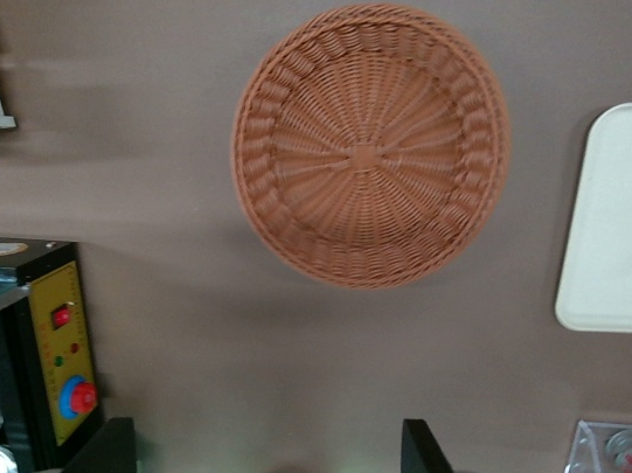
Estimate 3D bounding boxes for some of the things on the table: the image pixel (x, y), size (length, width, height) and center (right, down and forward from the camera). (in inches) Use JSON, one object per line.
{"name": "round wicker basket", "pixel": [370, 145], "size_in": [11.1, 11.1, 2.3], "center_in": [2.2, -3.4, 20.5]}

